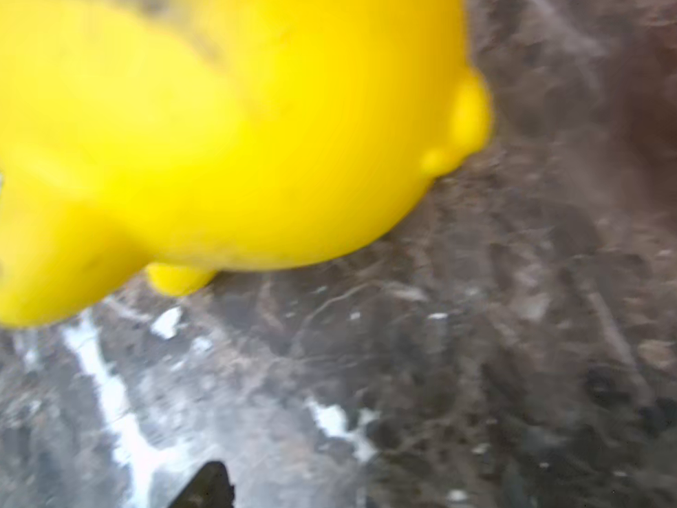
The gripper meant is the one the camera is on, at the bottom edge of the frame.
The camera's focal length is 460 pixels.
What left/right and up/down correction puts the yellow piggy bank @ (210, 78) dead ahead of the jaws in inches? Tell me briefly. Move 1.0 inches to the left and 2.9 inches up.
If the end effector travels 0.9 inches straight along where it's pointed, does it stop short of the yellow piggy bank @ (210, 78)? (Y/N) N
